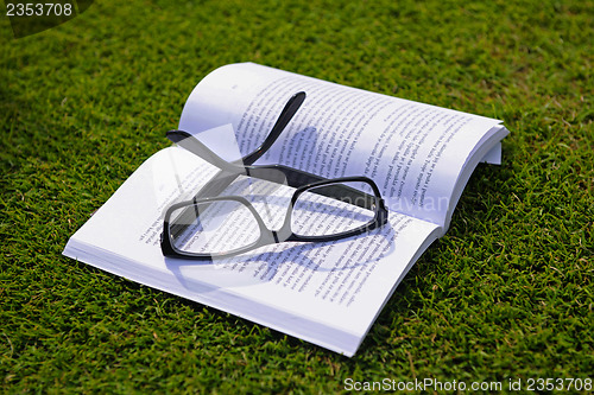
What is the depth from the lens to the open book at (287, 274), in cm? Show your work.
Edge pixels: (64, 255), (506, 130)
True span across the line of sight ≈ 29.1 cm
Apparent span = √((506 − 64)² + (255 − 130)²) = 459 px
Focal length ≈ 1860 px
Depth = focal length × true span / apparent span = 1860 × 29.1 / 459 = 117.9 cm
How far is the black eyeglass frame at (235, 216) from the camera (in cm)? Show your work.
Edge pixels: (160, 244), (388, 210)
True span across the line of sight ≈ 14.9 cm
Apparent span = √((388 − 160)² + (244 − 210)²) = 231 px
Depth = focal length × true span / apparent span = 1860 × 14.9 / 231 = 120.0 cm
